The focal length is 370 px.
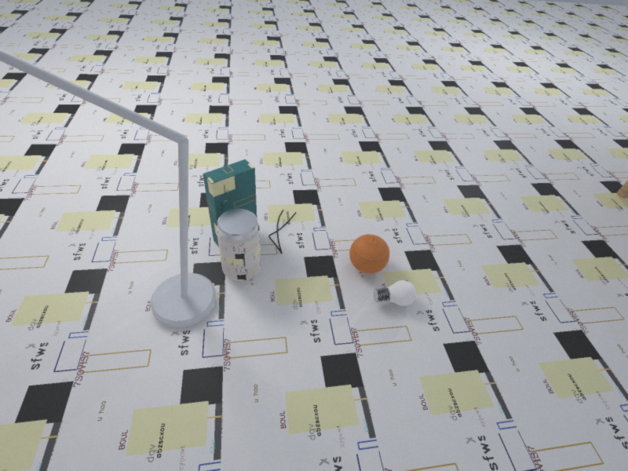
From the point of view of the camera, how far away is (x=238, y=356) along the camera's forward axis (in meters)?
0.624

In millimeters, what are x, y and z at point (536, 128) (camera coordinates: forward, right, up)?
(1290, 771, 371)

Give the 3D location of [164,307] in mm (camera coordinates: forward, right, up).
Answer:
(658, -264, -127)

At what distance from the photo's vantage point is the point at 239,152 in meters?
1.043

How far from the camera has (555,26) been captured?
2.236m

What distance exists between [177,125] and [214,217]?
0.532 meters

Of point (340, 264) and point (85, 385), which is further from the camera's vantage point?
point (340, 264)

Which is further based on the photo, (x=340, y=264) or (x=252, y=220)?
(x=340, y=264)

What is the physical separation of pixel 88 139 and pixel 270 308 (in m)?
0.754

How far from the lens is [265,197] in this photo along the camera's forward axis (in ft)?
3.008

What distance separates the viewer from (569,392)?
2.059 feet

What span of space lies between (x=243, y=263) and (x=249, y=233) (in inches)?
2.80

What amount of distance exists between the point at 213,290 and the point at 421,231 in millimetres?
488

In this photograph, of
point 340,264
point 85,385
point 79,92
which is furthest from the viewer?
point 340,264

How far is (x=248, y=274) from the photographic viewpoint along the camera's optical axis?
720mm

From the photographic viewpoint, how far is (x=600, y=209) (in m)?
0.991

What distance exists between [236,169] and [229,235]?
0.437ft

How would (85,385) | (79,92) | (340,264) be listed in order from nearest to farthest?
1. (79,92)
2. (85,385)
3. (340,264)

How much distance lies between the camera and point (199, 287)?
2.275 feet

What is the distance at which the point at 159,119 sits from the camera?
113.1cm

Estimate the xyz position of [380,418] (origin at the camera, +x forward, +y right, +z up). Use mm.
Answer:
(573, 102, -282)

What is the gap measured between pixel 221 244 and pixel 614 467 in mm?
702
